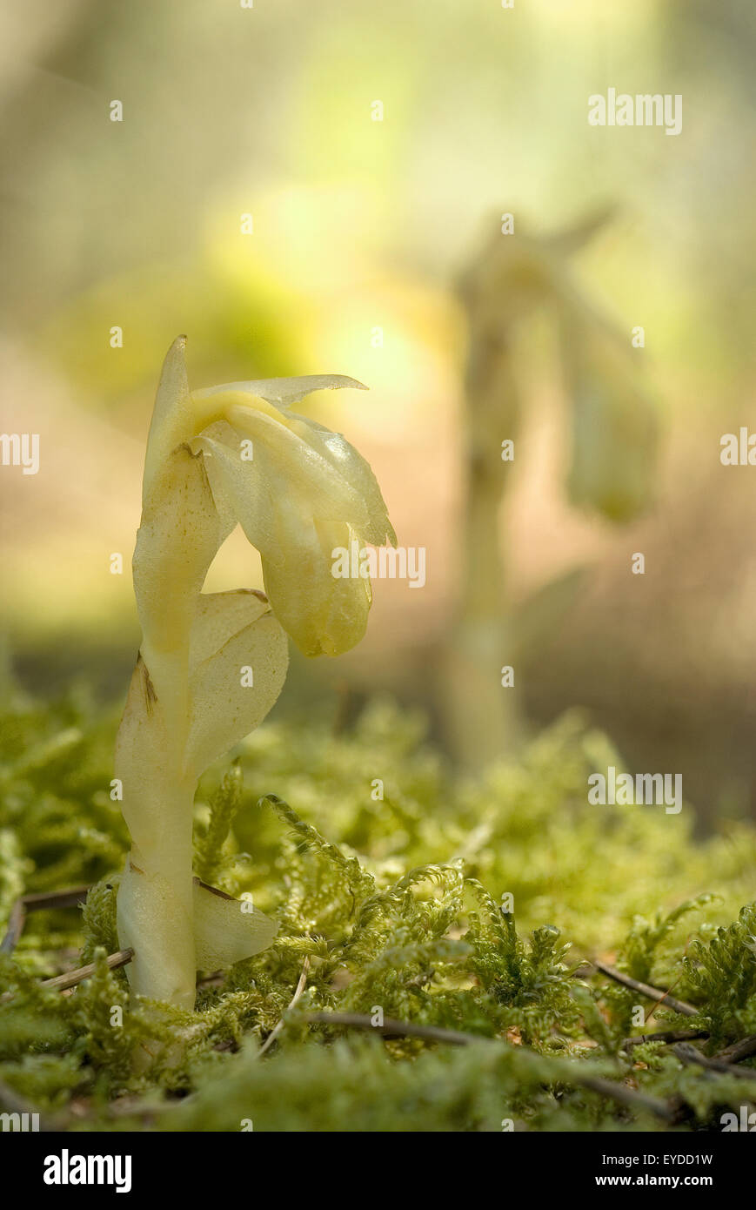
<question>the depth at the flower petal at (285, 387)?
a: 11.8 cm
b: 6.8 cm
c: 20.6 cm
d: 35.8 cm</question>
<answer>a</answer>
<question>distance camera the thin twig at (474, 1038)
a: 2.3 cm
b: 23.6 cm
c: 10.9 cm
d: 5.0 cm</question>
<answer>c</answer>
<question>Is the fallen stick at (647, 990) set back farther from the camera than the nodding flower head at (288, 497)?
a: No
b: Yes</question>
<answer>b</answer>
<question>Give the depth of the pale yellow plant at (222, 636) relative to the camera.
a: 21.5 cm
b: 36.9 cm
c: 63.3 cm
d: 12.5 cm</question>
<answer>d</answer>
<question>How far away from the viewer does pixel (182, 604) sit?
a: 11.9 cm
b: 5.8 cm
c: 24.7 cm
d: 2.8 cm</question>
<answer>a</answer>
